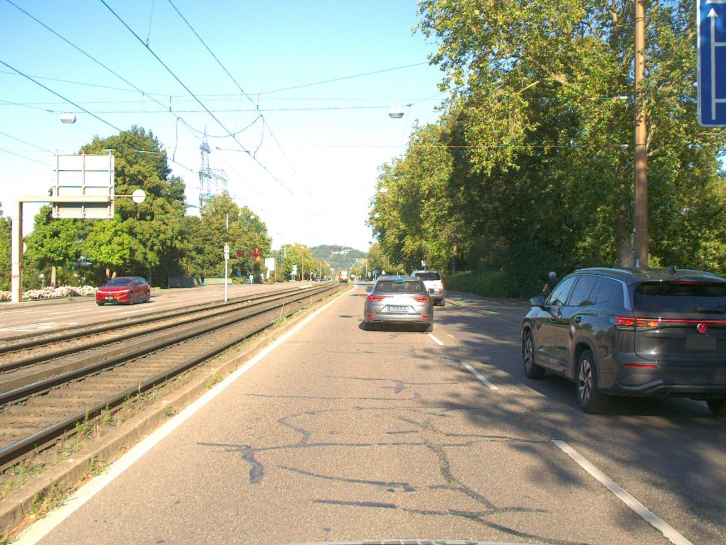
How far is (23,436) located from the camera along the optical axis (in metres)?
8.08

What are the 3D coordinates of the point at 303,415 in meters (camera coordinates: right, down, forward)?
(-0.65, 1.49, 8.02)

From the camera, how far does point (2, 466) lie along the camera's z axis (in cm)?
645

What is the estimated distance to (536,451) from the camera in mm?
6519

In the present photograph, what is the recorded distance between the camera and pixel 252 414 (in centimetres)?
803

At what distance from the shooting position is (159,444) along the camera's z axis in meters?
6.58

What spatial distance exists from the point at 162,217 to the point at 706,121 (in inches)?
2531

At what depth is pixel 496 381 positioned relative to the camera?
10840 millimetres

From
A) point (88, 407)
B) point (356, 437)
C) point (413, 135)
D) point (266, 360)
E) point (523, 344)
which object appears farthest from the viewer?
point (413, 135)

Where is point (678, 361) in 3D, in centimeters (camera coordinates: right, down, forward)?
(298, 80, 684)

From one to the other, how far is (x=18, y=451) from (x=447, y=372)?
22.1ft

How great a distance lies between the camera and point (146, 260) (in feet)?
244

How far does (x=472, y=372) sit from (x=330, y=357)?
316cm

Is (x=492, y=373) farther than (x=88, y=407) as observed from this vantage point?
Yes

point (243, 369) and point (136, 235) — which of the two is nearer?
point (243, 369)

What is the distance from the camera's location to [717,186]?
112 feet

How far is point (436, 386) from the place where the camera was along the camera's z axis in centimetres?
1019

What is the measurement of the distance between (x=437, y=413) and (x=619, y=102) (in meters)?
20.7

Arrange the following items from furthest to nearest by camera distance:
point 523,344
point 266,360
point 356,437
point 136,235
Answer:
point 136,235, point 523,344, point 266,360, point 356,437

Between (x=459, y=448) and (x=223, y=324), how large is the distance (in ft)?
66.4

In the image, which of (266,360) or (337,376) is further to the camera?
(266,360)

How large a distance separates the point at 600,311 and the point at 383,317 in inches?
388

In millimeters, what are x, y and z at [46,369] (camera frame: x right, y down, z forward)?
(-5298, 1555, 12439)
